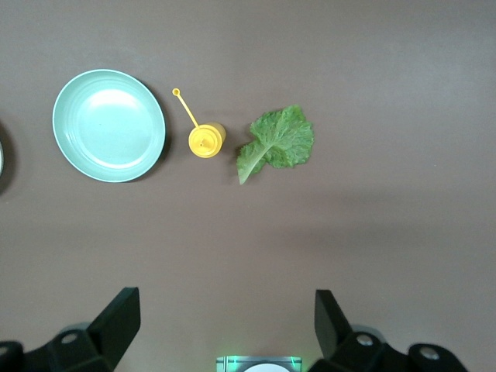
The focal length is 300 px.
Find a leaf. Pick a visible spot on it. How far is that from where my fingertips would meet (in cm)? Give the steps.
Where the fingertips would meet: at (230, 296), depth: about 16.4 cm
Leaf: at (283, 142), depth: about 55.1 cm
Ahead = object depth - fingertip depth = 55.1 - 16.4 = 38.7 cm
Right of the fingertips: about 7.2 cm
Down from the fingertips: about -14.1 cm
Straight-line distance = sqrt(ahead^2 + right^2 + down^2) = sqrt(38.7^2 + 7.2^2 + (-14.1)^2) = 41.8 cm
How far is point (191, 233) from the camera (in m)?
0.61
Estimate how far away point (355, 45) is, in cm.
53.5
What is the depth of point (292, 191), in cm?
59.5
